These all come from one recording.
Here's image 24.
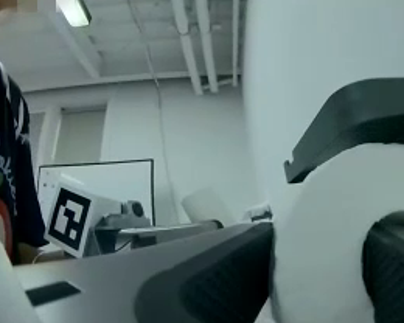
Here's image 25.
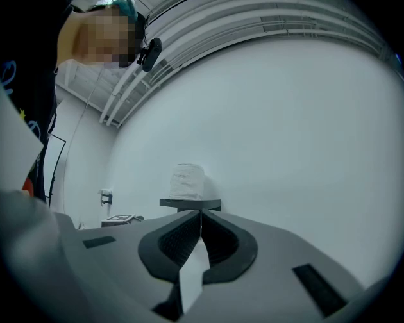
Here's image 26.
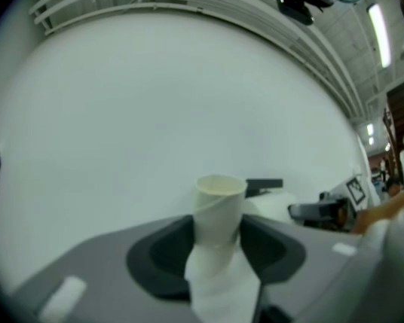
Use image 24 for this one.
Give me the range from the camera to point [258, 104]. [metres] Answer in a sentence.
The distance between the lens and point [258, 104] is 1.13 meters.
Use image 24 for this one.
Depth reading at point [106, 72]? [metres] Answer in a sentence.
The range from the camera to point [106, 72] is 2.71 meters.
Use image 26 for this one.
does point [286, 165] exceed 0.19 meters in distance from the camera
Yep
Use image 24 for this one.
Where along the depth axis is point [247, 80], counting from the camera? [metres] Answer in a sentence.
Point [247, 80] sits 1.68 meters from the camera.
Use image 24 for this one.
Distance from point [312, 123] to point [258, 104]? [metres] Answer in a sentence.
A straight line from point [258, 104] to point [312, 123] would be 1.06 meters long.
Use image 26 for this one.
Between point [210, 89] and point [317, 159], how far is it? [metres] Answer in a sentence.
The actual distance between point [317, 159] and point [210, 89] is close to 0.60 meters.
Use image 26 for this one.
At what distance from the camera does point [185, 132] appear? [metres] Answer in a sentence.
Point [185, 132] sits 0.29 meters from the camera.
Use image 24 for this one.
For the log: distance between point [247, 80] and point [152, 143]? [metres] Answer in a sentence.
distance from point [247, 80] to point [152, 143] is roughly 1.19 meters
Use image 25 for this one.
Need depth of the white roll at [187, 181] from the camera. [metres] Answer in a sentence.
Measured from the camera, the white roll at [187, 181] is 0.25 meters away.
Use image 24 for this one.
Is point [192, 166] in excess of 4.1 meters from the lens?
Nope
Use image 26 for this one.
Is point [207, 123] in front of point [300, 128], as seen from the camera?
Yep
